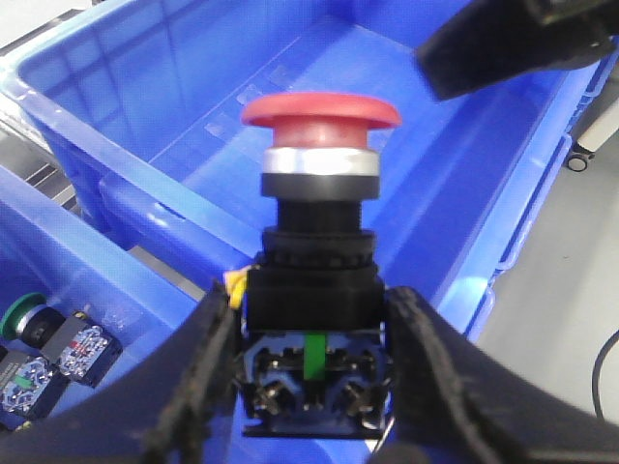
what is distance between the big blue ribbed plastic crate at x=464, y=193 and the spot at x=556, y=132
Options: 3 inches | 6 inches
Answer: 6 inches
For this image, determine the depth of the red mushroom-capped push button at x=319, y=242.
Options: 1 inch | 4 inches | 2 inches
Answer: 4 inches
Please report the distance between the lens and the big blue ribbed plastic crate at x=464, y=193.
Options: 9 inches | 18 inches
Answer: 18 inches
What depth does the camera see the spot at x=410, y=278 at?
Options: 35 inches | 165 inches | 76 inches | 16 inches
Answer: 16 inches
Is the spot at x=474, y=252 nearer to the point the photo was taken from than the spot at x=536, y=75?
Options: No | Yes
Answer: Yes
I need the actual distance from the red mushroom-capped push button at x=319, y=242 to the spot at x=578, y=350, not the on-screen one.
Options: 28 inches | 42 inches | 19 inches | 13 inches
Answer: 42 inches
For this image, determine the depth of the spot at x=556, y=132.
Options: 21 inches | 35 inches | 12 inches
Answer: 12 inches
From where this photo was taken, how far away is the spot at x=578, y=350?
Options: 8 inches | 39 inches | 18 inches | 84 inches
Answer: 39 inches
